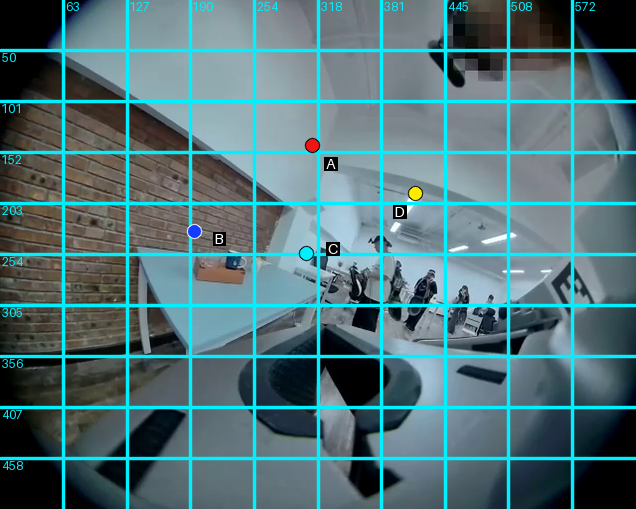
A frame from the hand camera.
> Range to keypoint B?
~0.84 meters
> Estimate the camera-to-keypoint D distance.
~2.62 meters
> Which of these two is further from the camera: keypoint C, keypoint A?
keypoint C
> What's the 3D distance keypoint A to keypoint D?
~2.30 meters
